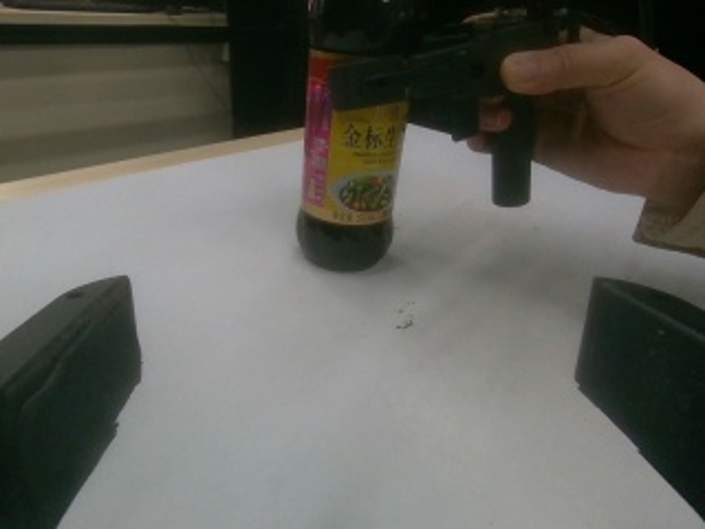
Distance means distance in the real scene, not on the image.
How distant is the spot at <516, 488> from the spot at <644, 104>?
Approximately 19.8 cm
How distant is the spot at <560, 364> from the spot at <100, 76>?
Approximately 158.4 cm
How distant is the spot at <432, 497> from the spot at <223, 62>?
Approximately 188.2 cm
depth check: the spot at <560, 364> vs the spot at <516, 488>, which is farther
The spot at <560, 364>
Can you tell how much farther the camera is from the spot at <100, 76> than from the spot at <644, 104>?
Approximately 114.9 cm
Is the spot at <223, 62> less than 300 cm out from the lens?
Yes
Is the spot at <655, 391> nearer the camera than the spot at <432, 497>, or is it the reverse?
The spot at <655, 391>
